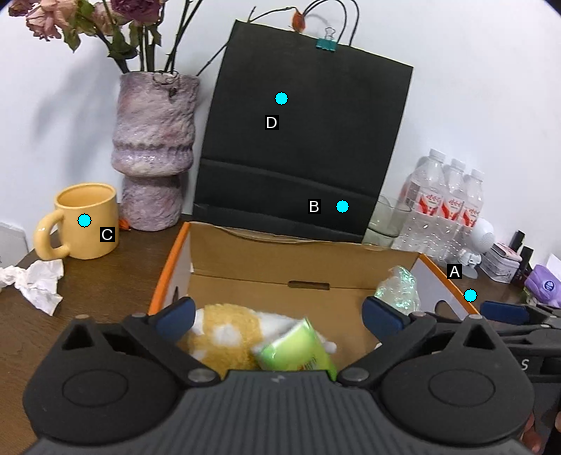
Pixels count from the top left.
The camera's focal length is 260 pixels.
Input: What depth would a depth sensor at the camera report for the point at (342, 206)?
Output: about 36.4 cm
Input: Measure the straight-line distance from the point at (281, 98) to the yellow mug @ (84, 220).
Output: about 29.3 cm
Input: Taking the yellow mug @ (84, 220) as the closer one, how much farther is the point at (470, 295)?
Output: about 15.6 cm
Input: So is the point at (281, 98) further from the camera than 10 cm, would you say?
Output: yes
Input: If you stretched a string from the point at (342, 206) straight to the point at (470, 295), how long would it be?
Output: about 33.8 cm
